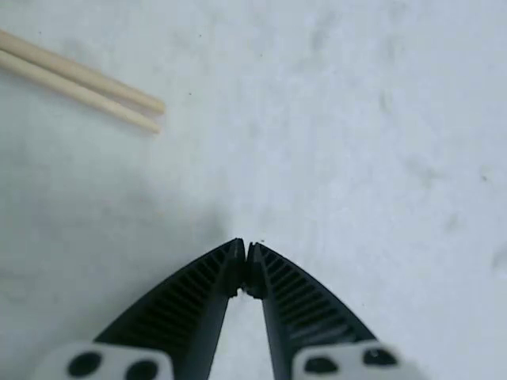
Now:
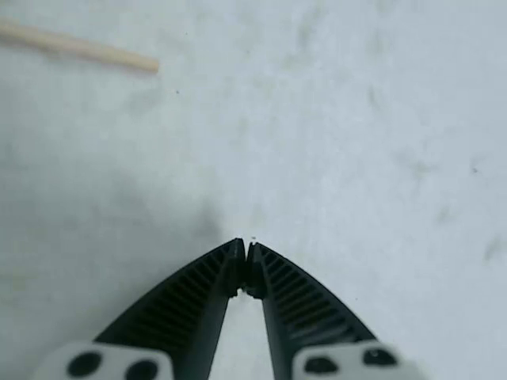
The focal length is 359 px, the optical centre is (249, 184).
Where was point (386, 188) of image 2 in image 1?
[394, 195]
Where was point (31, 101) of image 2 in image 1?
[44, 100]
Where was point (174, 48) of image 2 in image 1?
[187, 50]
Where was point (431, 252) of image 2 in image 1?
[435, 259]
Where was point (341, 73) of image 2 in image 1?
[352, 78]
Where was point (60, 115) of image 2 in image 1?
[73, 114]
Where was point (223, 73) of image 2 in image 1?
[234, 75]
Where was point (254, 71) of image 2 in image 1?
[266, 74]
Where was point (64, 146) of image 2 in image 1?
[76, 145]
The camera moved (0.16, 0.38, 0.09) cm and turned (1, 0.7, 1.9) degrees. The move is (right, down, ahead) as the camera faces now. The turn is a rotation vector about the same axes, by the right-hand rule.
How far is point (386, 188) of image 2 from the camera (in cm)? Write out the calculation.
In image 1: (394, 195)
Lens distortion: small
Without the rotation = (394, 195) rotated by (-1, -0.7, -1.9) degrees = (389, 196)
Disparity in y = 196 − 188 = 8 px, too small to triangulate
Depth ≈ 16.8 cm
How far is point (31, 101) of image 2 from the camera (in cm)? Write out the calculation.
In image 1: (44, 100)
Lens distortion: small
Without the rotation = (44, 100) rotated by (-1, -0.7, -1.9) degrees = (36, 113)
Disparity in y = 113 − 101 = 12 px
Pixels from centre = 113 − 184 = -71 px
Depth = (focal length × move down − pixels from centre × move ahead) / disparity = (359 × 0.38 − (-71) × 0.09) / 12 = (136.42 − (-6.39)) / 12 = 142.81 / 12 = 11.9 cm
